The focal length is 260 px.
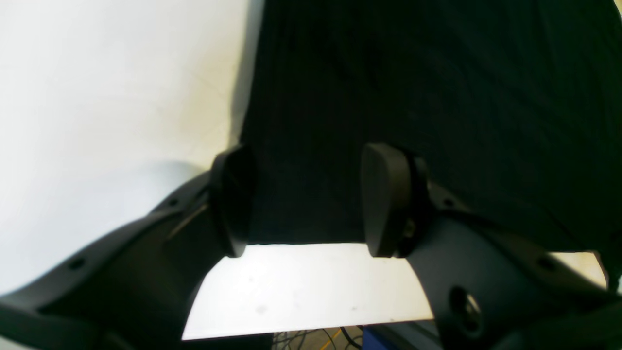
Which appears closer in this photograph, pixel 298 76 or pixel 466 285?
pixel 466 285

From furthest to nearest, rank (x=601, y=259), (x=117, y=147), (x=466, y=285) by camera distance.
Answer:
(x=601, y=259) → (x=117, y=147) → (x=466, y=285)

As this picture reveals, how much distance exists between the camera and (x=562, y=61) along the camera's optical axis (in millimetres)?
273

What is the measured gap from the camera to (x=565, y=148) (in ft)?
0.887

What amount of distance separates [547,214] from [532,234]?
31 mm

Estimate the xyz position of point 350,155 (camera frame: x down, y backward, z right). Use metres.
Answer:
(-0.014, -0.163, 0.021)

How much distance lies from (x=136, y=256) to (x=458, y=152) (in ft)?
0.697

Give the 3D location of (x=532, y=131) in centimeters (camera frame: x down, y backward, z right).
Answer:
(-4.4, -24.7, 20.4)

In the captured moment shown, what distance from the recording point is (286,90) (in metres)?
0.147

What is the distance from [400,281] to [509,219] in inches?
5.00

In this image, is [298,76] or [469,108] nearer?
[298,76]

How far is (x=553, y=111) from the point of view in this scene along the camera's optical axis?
26.4cm

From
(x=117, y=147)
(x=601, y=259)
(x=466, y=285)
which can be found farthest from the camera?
(x=601, y=259)

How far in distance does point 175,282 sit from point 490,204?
0.235 metres

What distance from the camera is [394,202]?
0.268 ft

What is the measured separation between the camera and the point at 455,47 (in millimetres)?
205

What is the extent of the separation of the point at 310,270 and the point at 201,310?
0.192ft

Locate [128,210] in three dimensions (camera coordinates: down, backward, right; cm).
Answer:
(1.4, -11.6, -8.3)

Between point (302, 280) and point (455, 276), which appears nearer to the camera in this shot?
point (455, 276)

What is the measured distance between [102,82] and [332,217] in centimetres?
12.9

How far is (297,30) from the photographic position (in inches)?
5.92

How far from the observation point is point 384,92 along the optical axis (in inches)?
6.90

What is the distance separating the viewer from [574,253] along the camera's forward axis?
10.73 inches
